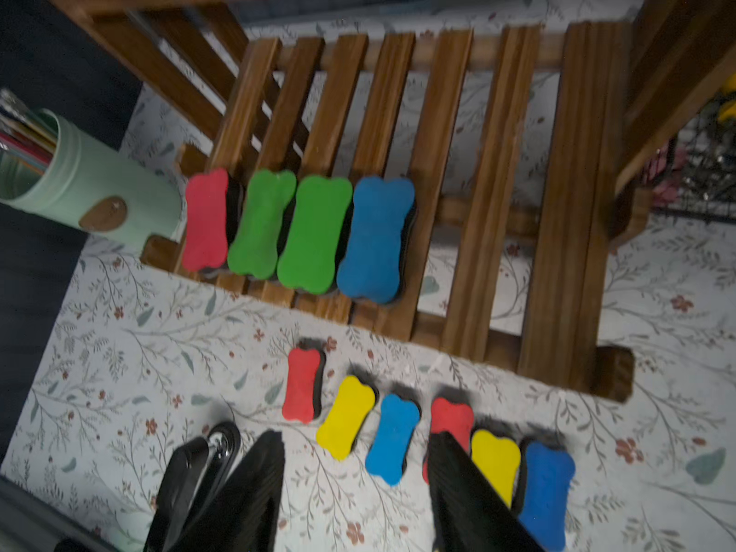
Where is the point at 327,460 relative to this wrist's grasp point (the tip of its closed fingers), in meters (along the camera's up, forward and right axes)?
(-0.130, 0.229, -0.040)

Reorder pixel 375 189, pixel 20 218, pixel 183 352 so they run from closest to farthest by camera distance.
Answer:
pixel 375 189
pixel 183 352
pixel 20 218

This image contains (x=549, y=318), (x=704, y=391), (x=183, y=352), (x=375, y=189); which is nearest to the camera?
(x=549, y=318)

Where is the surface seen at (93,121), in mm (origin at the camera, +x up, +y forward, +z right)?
(249, 514, -476)

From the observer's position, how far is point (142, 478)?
37.1 centimetres

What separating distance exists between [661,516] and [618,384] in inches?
8.47

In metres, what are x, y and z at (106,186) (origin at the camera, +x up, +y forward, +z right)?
(0.097, 0.345, -0.302)

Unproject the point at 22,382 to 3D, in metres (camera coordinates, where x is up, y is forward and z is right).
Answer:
(-0.155, 0.465, -0.538)

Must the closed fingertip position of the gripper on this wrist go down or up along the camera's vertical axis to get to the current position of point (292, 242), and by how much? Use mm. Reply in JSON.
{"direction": "up", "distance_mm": 69}

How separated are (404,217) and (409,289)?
4.0 cm

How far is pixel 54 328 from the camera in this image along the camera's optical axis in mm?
461

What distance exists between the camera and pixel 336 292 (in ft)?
0.643

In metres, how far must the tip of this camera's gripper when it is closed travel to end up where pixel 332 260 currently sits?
0.108

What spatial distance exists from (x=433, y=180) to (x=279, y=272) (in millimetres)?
112

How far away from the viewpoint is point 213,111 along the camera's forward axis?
0.252 metres

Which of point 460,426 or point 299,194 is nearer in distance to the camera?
point 299,194

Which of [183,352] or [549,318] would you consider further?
[183,352]

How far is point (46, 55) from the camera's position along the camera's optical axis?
446 mm

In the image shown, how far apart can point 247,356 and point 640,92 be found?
1.310ft

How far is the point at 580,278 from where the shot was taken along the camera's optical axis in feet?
0.549

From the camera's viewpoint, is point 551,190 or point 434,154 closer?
point 551,190

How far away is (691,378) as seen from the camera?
26.8 centimetres

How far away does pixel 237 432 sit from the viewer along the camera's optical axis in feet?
1.159

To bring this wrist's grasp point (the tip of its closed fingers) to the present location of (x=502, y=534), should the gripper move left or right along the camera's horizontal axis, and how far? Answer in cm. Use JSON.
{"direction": "right", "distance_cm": 2.8}

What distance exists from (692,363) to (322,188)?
0.332m

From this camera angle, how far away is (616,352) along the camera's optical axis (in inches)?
5.57

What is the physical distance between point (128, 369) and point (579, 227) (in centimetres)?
52.2
